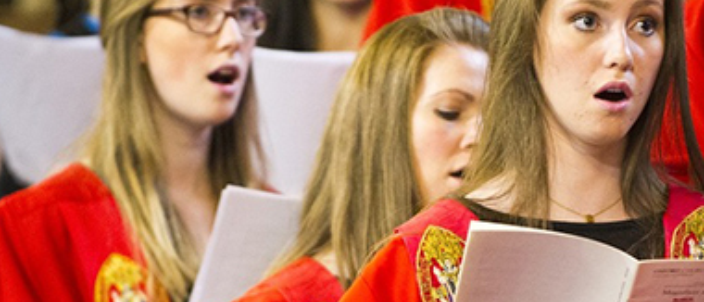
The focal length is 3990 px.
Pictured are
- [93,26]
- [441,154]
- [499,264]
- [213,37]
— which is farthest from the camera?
[93,26]

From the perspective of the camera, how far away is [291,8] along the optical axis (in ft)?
31.7

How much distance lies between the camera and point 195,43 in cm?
813

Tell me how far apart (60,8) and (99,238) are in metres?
3.44

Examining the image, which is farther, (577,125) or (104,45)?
(104,45)

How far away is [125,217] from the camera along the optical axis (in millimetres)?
7899

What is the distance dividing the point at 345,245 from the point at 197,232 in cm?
119

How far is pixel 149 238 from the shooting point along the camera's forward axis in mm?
7859

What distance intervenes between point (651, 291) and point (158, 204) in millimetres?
2809

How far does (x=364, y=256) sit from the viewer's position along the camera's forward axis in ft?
22.7

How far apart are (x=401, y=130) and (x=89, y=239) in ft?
3.81

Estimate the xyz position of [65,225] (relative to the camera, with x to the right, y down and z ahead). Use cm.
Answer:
(-57, 15, 793)

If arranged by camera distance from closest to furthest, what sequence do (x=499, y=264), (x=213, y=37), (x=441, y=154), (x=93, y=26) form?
(x=499, y=264)
(x=441, y=154)
(x=213, y=37)
(x=93, y=26)

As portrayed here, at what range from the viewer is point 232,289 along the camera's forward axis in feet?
24.4

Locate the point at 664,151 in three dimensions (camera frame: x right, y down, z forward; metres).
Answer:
(0.48, 0.00, 6.17)

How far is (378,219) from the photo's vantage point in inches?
271

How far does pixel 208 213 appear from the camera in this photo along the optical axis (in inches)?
324

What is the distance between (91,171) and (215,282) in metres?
0.78

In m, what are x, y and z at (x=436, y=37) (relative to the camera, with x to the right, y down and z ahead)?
(0.15, -0.20, 6.99)

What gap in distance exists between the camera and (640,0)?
5837 mm

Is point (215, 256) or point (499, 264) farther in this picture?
point (215, 256)

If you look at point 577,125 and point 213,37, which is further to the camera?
point 213,37

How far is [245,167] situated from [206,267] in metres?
1.01
